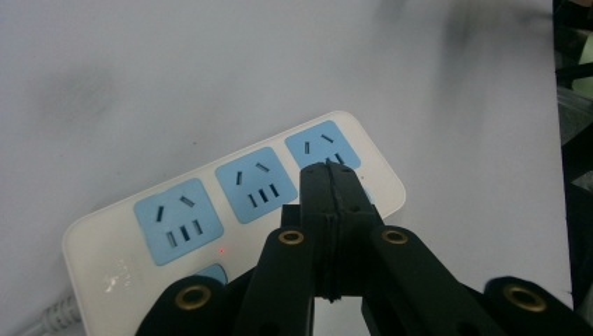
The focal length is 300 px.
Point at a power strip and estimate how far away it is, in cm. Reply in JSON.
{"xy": [192, 226], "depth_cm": 14.7}
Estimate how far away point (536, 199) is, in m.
0.214
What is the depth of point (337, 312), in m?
0.167
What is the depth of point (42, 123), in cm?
19.1
